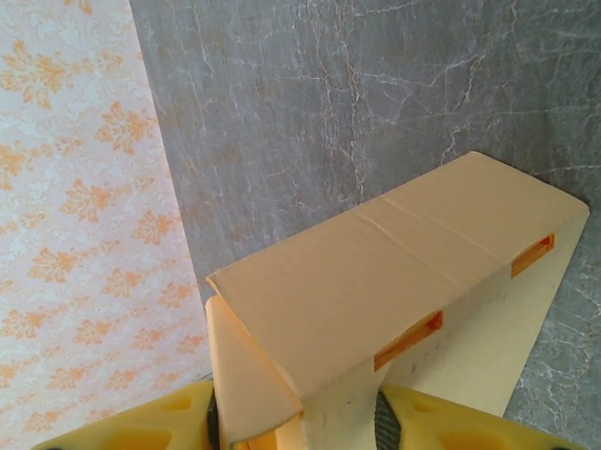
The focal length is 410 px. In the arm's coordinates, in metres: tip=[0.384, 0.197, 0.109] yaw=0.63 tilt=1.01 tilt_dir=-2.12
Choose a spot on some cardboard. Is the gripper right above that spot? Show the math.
Cardboard: pixel (421, 289)
Where the gripper would land: (306, 403)
Gap right in the image: about 0.000 m
Gap up in the image: about 0.019 m
Image right, in the arm's axes = (cos(yaw), sin(yaw)) = (cos(0.63), sin(0.63)) = (0.808, 0.589)
Image up, in the arm's axes = (-sin(yaw), cos(yaw)) = (-0.589, 0.808)
Move = gap right * image right + gap up * image up = 0.000 * (0.808, 0.589) + 0.019 * (-0.589, 0.808) = (-0.011, 0.015) m
Target = tip + move = (0.384, 0.197) + (-0.011, 0.015) = (0.373, 0.212) m
Length of the move = sqrt((-0.011)^2 + 0.015^2) = 0.019 m
Lined up (within 0.02 m)? 0.019 < 0.02, so yes
